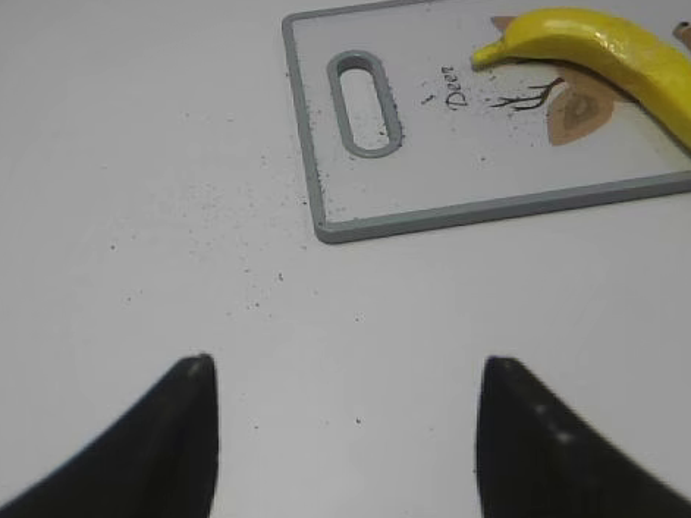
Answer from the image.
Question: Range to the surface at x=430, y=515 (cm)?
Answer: 33.5

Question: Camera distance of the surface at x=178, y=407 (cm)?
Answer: 9.8

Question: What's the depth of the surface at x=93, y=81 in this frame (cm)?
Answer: 52.7

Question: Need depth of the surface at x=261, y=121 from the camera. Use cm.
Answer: 49.4

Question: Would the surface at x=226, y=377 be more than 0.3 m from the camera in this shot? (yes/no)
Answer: yes

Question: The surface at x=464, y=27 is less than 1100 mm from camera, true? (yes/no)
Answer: yes

